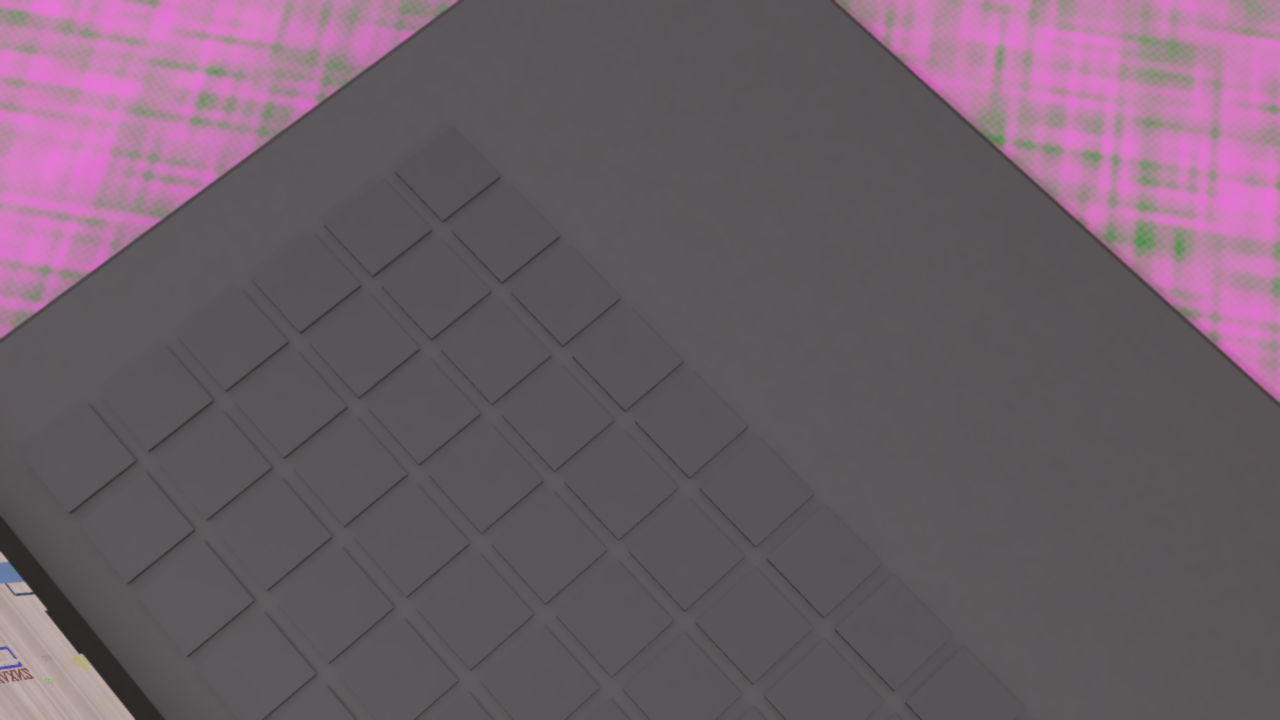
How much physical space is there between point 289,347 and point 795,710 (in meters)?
0.125

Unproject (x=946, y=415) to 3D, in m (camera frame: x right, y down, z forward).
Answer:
(0.062, 0.011, 0.342)

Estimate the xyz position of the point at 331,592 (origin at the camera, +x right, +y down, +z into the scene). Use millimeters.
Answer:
(-59, 45, 324)

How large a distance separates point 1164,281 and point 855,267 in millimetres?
70

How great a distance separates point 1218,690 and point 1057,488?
49 millimetres

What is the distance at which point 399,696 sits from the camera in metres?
0.317

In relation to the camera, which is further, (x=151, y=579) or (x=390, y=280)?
(x=390, y=280)

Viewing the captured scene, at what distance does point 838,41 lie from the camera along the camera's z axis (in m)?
0.373

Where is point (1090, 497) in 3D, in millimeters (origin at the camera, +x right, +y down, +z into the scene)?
(90, 27, 336)

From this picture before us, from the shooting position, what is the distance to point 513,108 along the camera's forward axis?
36.5 centimetres

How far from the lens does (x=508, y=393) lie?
1.119 ft

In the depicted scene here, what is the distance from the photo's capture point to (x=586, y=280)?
1.147 feet

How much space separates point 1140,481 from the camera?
0.337 m

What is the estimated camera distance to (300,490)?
13.10 inches

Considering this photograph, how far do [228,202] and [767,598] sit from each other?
140 millimetres

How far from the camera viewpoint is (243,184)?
14.06 inches

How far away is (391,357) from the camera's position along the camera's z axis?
1.123ft

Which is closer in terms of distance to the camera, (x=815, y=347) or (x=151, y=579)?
(x=151, y=579)

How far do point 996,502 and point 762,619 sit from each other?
53 millimetres

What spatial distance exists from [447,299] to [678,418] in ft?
0.177
